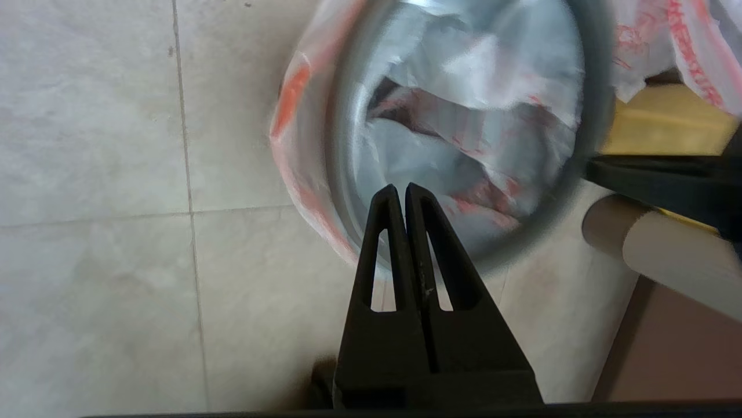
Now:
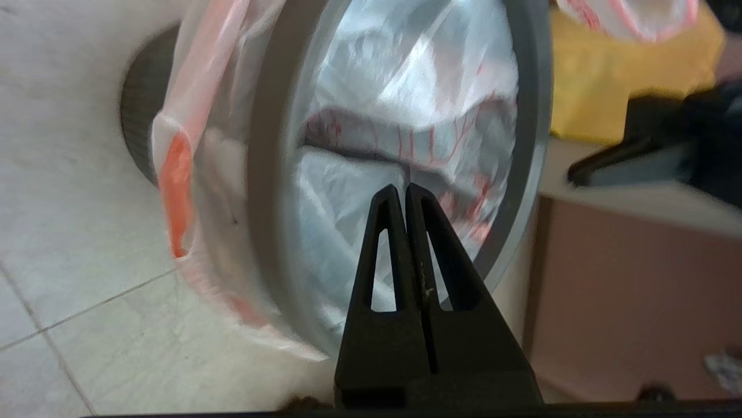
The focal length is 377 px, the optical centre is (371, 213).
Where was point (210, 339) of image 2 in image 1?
[287, 273]
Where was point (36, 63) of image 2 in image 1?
[250, 40]
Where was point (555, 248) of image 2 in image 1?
[644, 342]
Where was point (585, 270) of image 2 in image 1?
[675, 377]
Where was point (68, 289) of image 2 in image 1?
[214, 191]
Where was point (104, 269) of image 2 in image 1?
[239, 187]
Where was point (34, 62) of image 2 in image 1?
[249, 39]
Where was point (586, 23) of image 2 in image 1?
[706, 99]
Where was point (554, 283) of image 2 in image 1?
[633, 380]
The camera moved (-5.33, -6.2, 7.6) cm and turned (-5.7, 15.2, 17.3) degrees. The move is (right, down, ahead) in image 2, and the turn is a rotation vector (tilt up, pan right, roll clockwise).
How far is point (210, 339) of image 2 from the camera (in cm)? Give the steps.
Match in image 1: (287, 273)
Lens distortion: small
Corrected for the turn = (287, 273) rotated by (5.7, -15.2, -17.3) degrees = (195, 279)
Disparity in y = 279 - 339 = -60 px
Pixels from centre = 279 - 213 = 66 px
Depth = (focal length * move down - pixels from centre * move ahead) / disparity = (377 * (-6.2) - 66 * 7.6) / (-60) = (-2337.4 - 501.6) / (-60) = -2839 / (-60) = 47.3 cm
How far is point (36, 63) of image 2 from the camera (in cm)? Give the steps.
Match in image 1: (250, 40)
Lens distortion: small
Corrected for the turn = (250, 40) rotated by (5.7, -15.2, -17.3) degrees = (51, 31)
Disparity in y = 31 - 63 = -32 px
Pixels from centre = 31 - 213 = -182 px
Depth = (focal length * move down - pixels from centre * move ahead) / disparity = (377 * (-6.2) - (-182) * 7.6) / (-32) = (-2337.4 - (-1383.2)) / (-32) = -954.2 / (-32) = 29.8 cm
